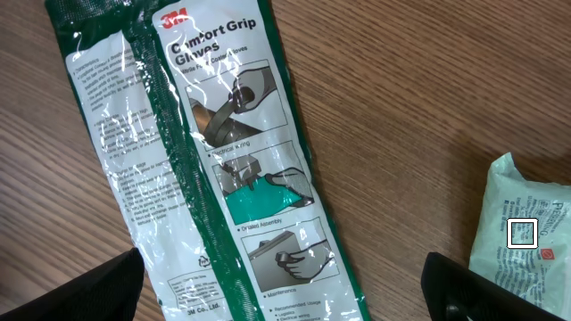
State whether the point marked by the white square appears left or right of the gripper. Right
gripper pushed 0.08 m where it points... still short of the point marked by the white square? Nope
